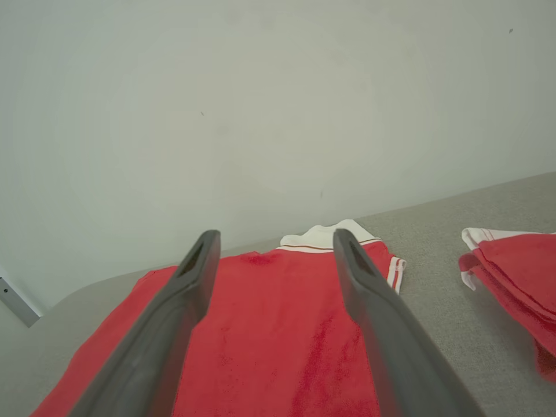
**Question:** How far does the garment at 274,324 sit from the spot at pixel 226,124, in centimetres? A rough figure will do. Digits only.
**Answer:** 41

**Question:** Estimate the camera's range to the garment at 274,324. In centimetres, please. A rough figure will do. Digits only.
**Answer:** 30

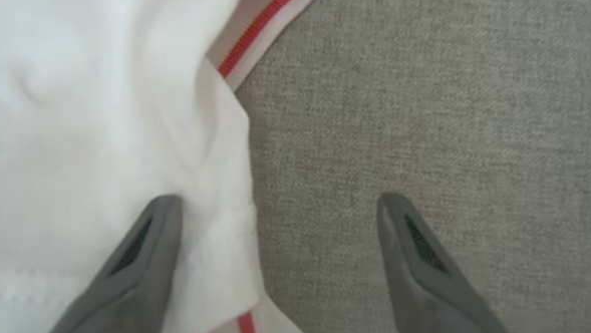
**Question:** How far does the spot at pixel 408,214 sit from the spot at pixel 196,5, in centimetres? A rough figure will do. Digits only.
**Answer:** 6

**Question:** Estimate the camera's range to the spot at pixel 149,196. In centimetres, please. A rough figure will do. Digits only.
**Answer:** 10

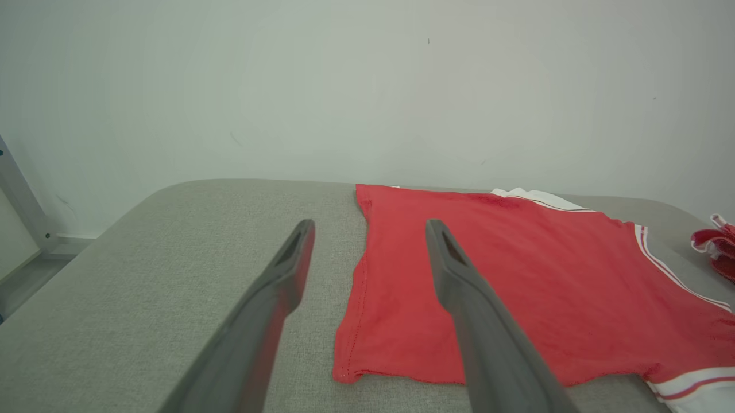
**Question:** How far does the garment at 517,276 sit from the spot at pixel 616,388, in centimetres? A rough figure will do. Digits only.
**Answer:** 12

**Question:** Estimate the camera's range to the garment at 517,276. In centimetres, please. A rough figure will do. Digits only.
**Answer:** 30

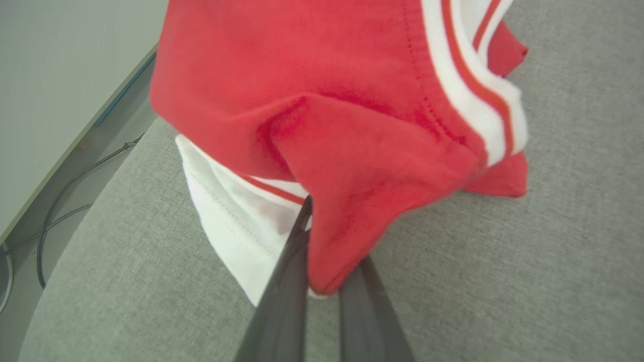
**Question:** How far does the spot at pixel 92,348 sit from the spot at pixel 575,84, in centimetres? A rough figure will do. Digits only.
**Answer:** 25

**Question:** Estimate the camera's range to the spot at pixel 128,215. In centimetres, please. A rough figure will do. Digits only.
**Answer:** 13

